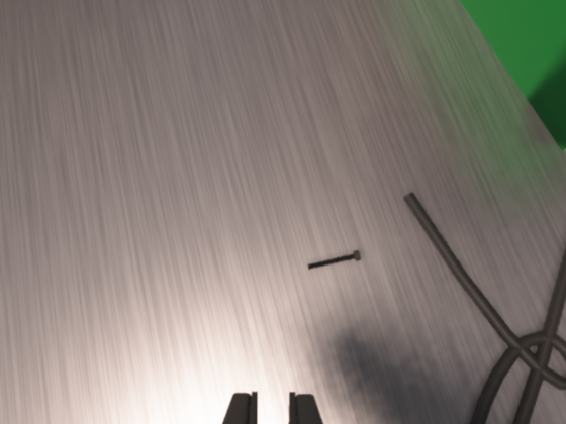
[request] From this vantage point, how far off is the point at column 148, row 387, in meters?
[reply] 0.214 m.
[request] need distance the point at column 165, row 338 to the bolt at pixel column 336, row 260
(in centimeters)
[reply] 8.2 cm.
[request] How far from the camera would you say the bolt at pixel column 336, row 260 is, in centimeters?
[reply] 21.7 cm.
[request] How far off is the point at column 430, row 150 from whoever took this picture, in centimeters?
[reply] 23.0 cm.
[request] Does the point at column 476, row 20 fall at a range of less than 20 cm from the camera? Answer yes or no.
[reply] No.
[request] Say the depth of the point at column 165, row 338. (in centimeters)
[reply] 21.9 cm.
